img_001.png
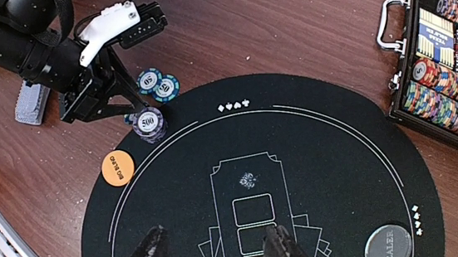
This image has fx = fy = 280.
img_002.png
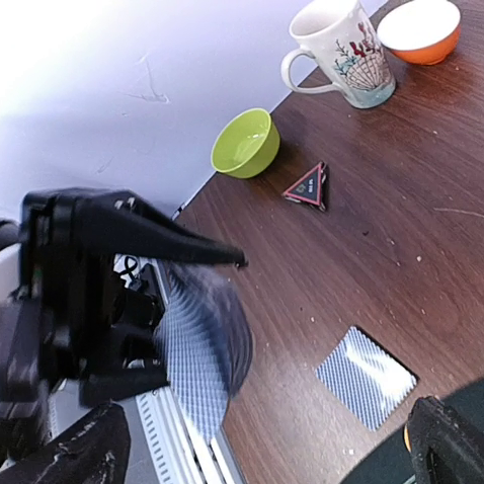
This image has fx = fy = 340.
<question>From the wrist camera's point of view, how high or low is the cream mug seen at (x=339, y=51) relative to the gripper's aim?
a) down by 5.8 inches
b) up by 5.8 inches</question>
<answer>b) up by 5.8 inches</answer>
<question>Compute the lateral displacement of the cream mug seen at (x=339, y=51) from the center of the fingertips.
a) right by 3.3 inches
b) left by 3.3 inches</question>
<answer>a) right by 3.3 inches</answer>
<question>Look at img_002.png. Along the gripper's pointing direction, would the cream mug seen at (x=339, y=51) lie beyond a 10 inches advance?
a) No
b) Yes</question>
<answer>b) Yes</answer>
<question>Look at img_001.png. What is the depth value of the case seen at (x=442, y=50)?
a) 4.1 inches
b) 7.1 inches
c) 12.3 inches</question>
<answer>c) 12.3 inches</answer>
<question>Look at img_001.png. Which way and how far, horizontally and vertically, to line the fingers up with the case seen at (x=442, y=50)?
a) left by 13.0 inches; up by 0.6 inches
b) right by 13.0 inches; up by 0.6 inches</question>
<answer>b) right by 13.0 inches; up by 0.6 inches</answer>
